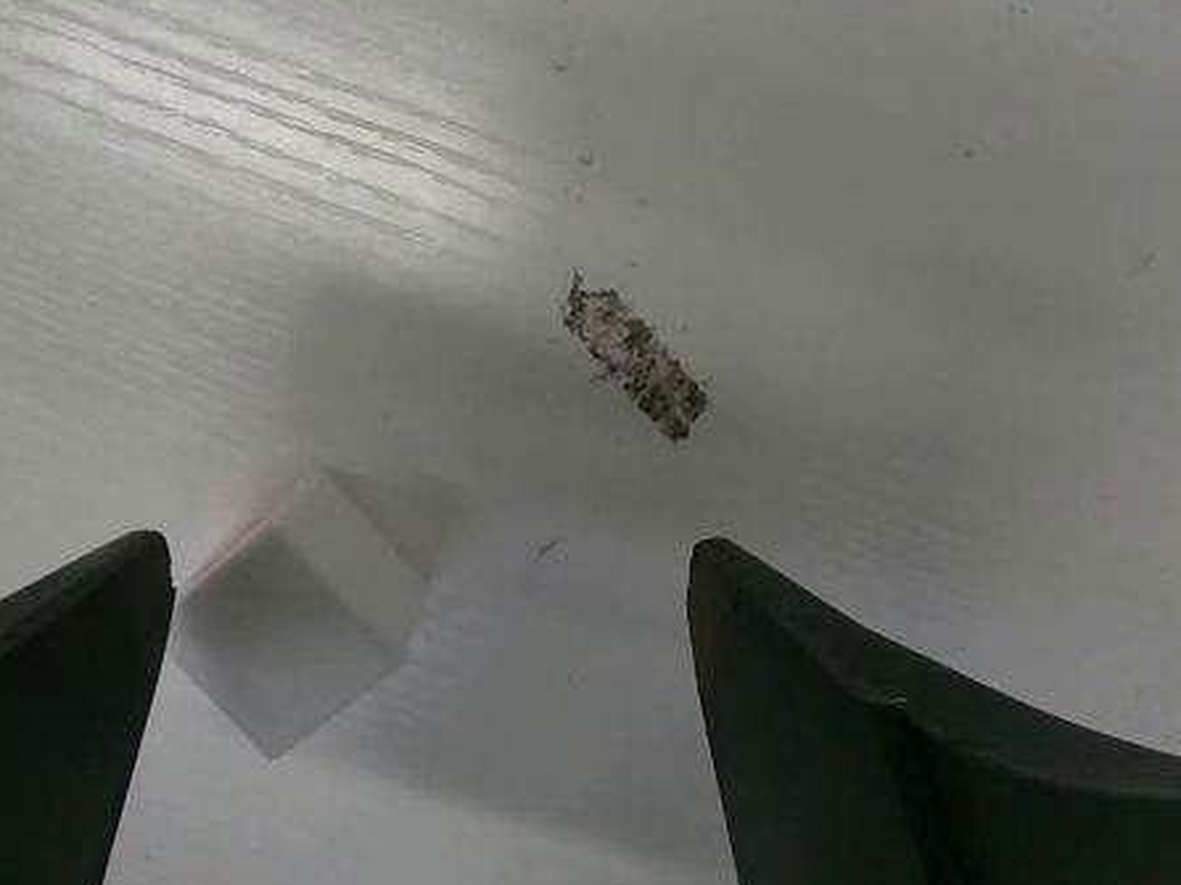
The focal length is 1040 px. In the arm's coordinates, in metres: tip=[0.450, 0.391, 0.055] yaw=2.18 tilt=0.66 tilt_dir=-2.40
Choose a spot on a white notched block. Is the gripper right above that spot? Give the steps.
White notched block: pixel (302, 614)
Where the gripper would land: (452, 498)
Error right in the picture ≈ -0.019 m
Error up in the picture ≈ -0.012 m
Picture right, in the arm's axes = (cos(yaw), sin(yaw)) = (cos(2.18), sin(2.18)) = (-0.572, 0.820)
Picture up, in the arm's axes = (-sin(yaw), cos(yaw)) = (-0.820, -0.572)
Move = error right * picture right + error up * picture up = -0.019 * (-0.572, 0.820) + (-0.012) * (-0.820, -0.572) = (0.021, -0.009) m
Target = tip + move = (0.450, 0.391) + (0.021, -0.009) = (0.471, 0.382) m
Length of the move = sqrt(0.021^2 + (-0.009)^2) = 0.023 m
Lined up (within 0.02 m)? 0.023 >= 0.02, so no
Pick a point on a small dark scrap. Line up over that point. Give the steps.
Small dark scrap: pixel (619, 342)
Where the gripper would land: (452, 498)
Error right in the picture ≈ 0.028 m
Error up in the picture ≈ 0.028 m
Picture right, in the arm's axes = (cos(yaw), sin(yaw)) = (cos(2.18), sin(2.18)) = (-0.572, 0.820)
Picture up, in the arm's axes = (-sin(yaw), cos(yaw)) = (-0.820, -0.572)
Move = error right * picture right + error up * picture up = 0.028 * (-0.572, 0.820) + 0.028 * (-0.820, -0.572) = (-0.039, 0.007) m
Target = tip + move = (0.450, 0.391) + (-0.039, 0.007) = (0.411, 0.398) m
Length of the move = sqrt((-0.039)^2 + 0.007^2) = 0.040 m
Already lined up (within 0.02 m)? 0.040 >= 0.02, so no
